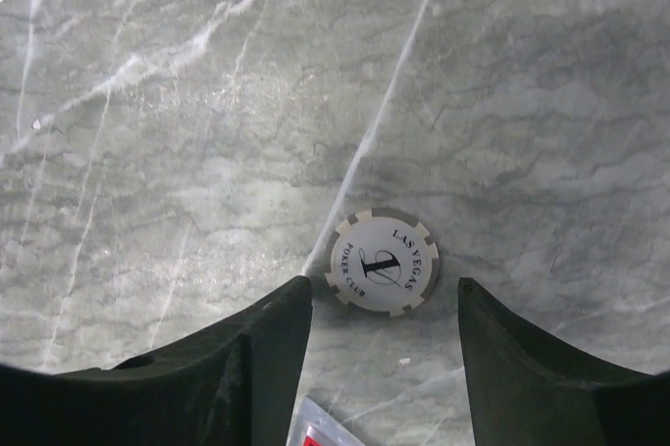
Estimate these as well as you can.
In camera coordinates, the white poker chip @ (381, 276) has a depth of 15 cm.
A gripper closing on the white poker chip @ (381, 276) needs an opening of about 4 cm.
